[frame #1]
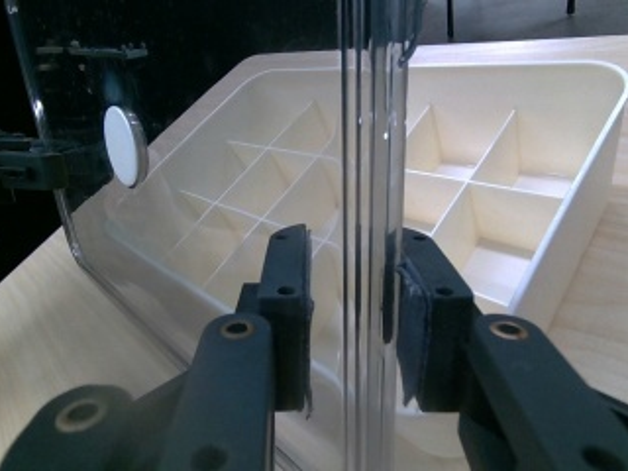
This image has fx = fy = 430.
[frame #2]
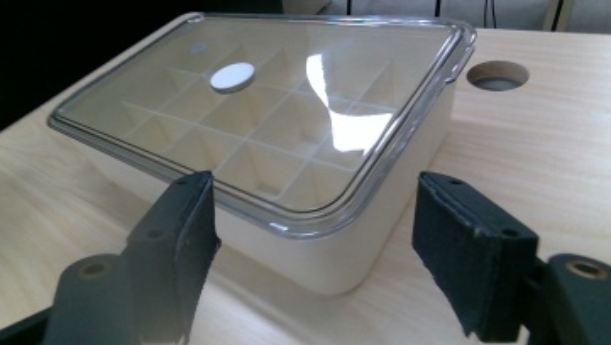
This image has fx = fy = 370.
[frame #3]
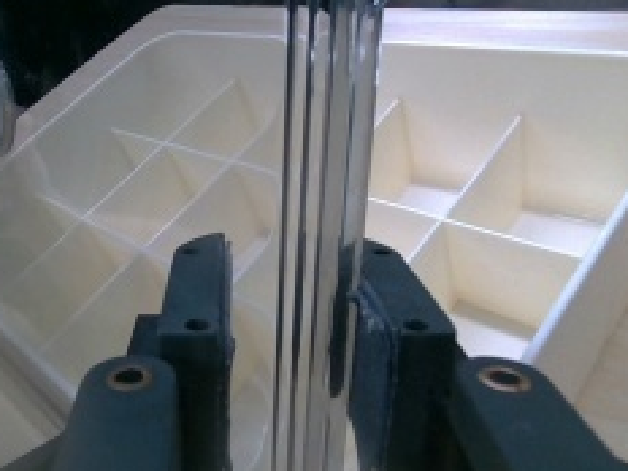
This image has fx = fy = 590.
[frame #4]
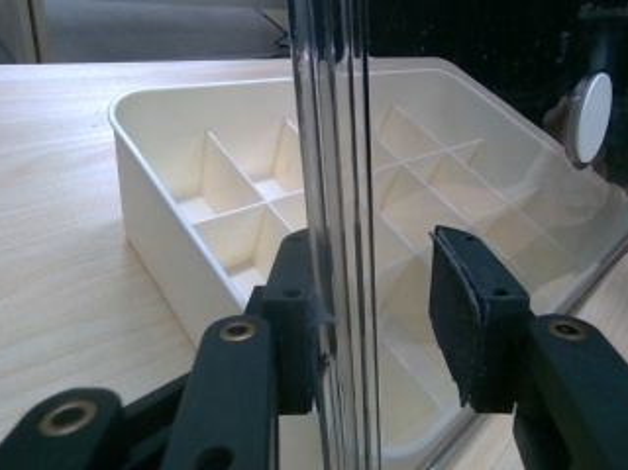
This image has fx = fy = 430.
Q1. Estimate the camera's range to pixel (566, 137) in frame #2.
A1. The distance from the camera to pixel (566, 137) in frame #2 is 10.8 inches.

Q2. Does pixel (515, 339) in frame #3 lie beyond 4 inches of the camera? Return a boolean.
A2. True

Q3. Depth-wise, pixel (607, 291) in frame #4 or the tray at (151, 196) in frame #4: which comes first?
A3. Between pixel (607, 291) in frame #4 and the tray at (151, 196) in frame #4, the lens is nearest to the tray at (151, 196) in frame #4.

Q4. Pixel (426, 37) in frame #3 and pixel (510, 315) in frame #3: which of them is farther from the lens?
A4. Of pixel (426, 37) in frame #3 and pixel (510, 315) in frame #3, the more remote from the camera is pixel (426, 37) in frame #3.

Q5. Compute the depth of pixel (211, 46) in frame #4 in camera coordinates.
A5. The z-distance from the camera to pixel (211, 46) in frame #4 is 69.5 inches.

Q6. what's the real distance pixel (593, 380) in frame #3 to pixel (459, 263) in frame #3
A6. The distance separating pixel (593, 380) in frame #3 and pixel (459, 263) in frame #3 is roughly 2.3 inches.

